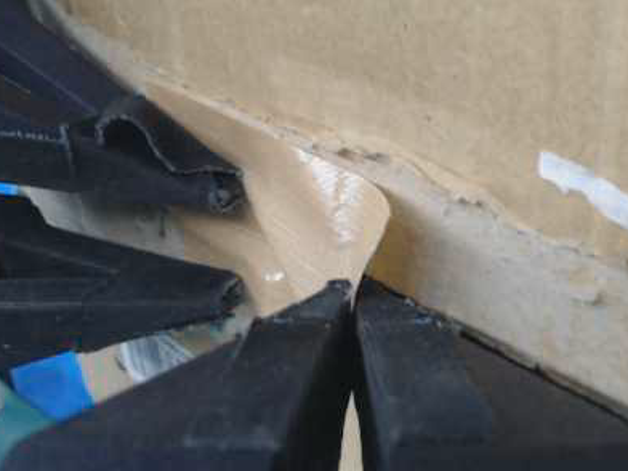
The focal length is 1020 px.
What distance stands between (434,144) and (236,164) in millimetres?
45

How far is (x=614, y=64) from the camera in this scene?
3.80 inches

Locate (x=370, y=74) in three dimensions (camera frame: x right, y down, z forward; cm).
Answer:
(0.7, -2.0, 12.8)

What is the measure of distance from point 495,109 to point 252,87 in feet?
0.164

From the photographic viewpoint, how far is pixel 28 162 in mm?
156

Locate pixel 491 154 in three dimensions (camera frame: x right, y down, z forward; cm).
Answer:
(2.0, -0.9, 11.5)

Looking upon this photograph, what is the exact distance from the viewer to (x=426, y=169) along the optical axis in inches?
4.95

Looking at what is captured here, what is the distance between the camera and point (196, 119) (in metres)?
0.161

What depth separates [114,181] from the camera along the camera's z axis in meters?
0.159

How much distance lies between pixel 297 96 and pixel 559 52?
0.050 m

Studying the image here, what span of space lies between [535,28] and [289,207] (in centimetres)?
6.0

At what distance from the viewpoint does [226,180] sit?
6.34 inches

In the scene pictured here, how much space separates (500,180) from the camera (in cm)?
11.6

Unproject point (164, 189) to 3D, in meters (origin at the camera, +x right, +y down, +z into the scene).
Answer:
(-0.023, -0.007, 0.160)

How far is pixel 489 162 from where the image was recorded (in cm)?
11.6

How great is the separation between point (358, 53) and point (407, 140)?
1.3cm

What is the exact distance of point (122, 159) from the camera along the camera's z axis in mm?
158

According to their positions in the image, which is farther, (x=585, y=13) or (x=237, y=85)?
(x=237, y=85)

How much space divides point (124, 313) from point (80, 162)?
0.080 ft
